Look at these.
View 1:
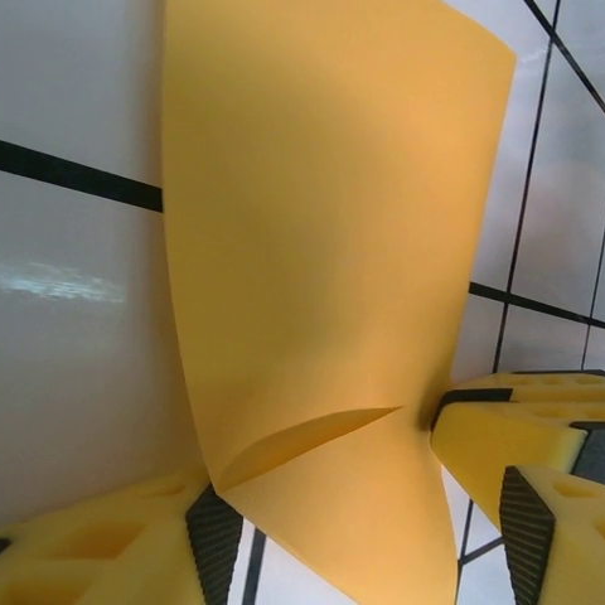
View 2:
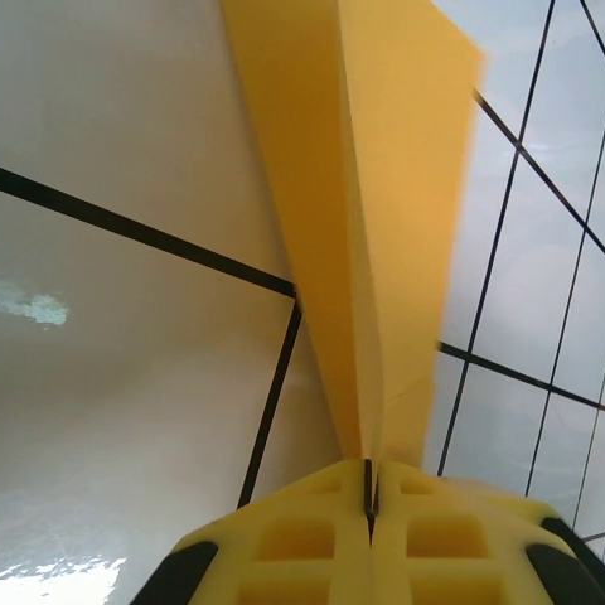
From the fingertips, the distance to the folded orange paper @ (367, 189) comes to 10 centimeters.
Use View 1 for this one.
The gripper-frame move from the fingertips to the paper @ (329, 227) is 1 centimeter left, 4 centimeters up and 4 centimeters forward.
